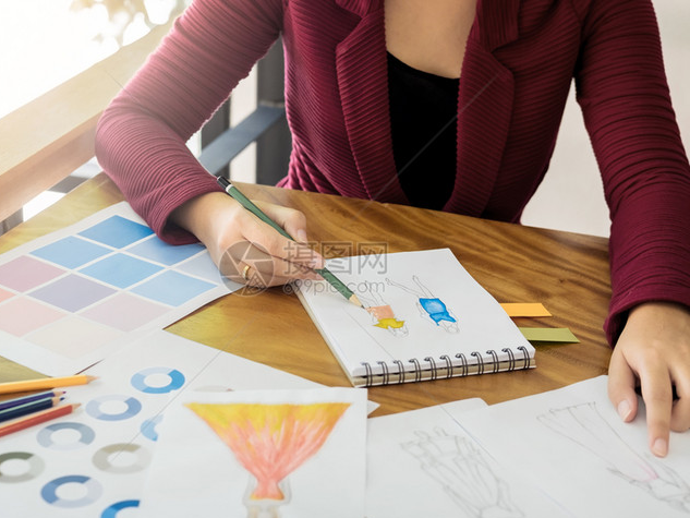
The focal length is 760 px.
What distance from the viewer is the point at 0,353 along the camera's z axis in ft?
2.29

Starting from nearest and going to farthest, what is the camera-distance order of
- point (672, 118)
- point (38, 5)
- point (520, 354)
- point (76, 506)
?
point (76, 506) < point (520, 354) < point (672, 118) < point (38, 5)

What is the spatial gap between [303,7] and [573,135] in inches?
40.4

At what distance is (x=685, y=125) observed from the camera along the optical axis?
1852mm

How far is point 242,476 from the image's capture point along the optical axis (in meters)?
0.58

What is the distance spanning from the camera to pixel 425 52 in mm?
1159

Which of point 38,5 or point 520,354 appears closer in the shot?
point 520,354

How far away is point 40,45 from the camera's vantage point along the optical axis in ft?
5.79

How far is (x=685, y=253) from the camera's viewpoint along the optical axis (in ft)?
2.89

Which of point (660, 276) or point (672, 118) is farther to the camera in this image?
point (672, 118)

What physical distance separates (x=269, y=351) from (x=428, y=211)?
403 millimetres

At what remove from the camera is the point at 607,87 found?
1.06 metres

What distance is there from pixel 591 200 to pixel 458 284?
3.95 feet

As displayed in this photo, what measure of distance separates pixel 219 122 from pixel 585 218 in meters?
1.01

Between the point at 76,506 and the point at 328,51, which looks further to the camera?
the point at 328,51

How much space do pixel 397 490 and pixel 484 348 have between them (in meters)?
0.22

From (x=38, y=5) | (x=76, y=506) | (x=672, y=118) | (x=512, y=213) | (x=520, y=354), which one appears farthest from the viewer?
(x=38, y=5)

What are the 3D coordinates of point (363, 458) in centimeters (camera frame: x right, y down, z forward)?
(1, 16, 61)

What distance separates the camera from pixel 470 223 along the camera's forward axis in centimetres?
105

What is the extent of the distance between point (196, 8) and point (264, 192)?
1.00 ft

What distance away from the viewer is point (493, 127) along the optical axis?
3.67ft

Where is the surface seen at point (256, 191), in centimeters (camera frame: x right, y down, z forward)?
(-13, -10, 108)

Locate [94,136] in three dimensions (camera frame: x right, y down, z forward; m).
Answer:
(-0.38, -0.18, 1.13)
